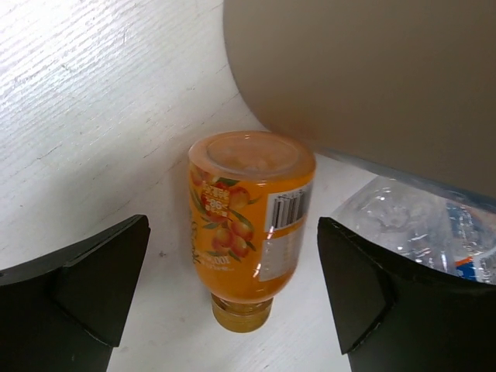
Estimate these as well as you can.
Work out how far the gripper fingertips are from the bottle at 250,177. I need it in millimeters. Return JSON.
Answer:
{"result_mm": 33}
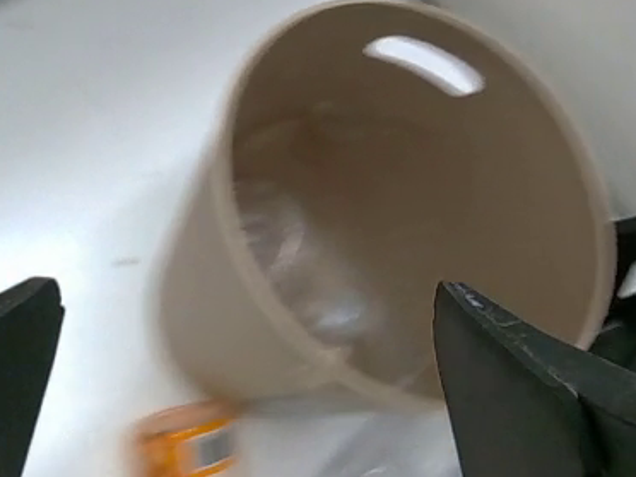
Work out how far the gripper fingertips are from the bin at 388,137. I need it in millimeters. Return JSON.
Answer:
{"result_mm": 272}
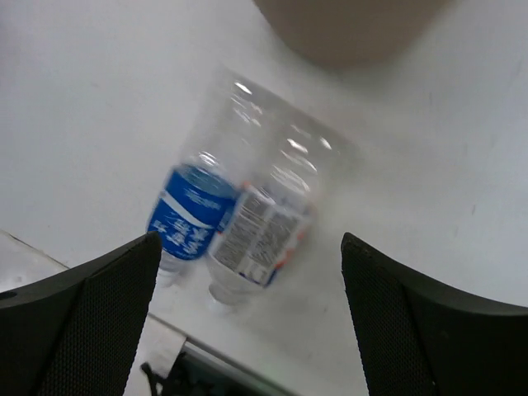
Work out how far the gripper fingertips are from the blue sticker. I need it in millimeters. Return JSON.
Answer:
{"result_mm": 133}
